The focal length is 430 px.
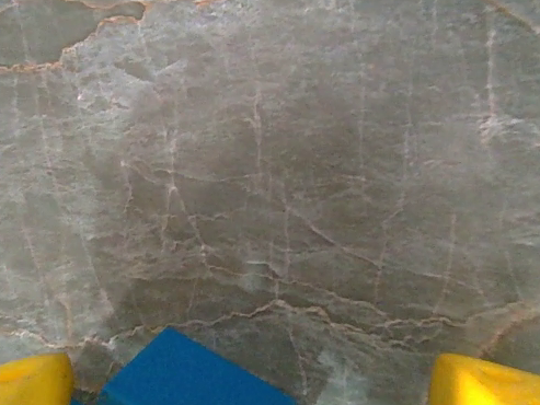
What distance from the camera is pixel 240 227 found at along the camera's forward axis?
10.5 cm

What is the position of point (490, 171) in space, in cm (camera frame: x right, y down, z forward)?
(4.7, -0.7, 9.4)

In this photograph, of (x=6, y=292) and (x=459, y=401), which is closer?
(x=459, y=401)

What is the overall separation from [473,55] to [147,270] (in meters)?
0.091

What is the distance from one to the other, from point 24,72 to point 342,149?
0.085 metres

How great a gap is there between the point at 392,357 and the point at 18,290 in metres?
0.103

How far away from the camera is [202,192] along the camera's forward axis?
4.15 inches

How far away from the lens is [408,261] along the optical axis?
3.87 inches

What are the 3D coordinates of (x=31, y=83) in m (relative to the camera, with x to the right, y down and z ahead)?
(-0.063, -0.032, 0.111)

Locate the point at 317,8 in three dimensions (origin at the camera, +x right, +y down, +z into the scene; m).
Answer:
(0.010, -0.043, 0.096)

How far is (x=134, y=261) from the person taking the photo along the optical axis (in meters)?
0.111

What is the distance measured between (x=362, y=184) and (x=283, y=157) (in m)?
0.019

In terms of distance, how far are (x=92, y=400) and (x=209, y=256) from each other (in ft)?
0.185

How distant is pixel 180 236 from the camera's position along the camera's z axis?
0.108 m

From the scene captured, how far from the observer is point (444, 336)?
0.099m

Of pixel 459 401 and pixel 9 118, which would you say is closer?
pixel 459 401

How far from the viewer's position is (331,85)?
0.320ft

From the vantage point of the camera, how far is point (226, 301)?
10.7 cm

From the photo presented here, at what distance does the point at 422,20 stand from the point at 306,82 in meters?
0.027

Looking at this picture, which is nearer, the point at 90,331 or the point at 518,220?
the point at 518,220

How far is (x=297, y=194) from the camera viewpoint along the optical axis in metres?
0.101
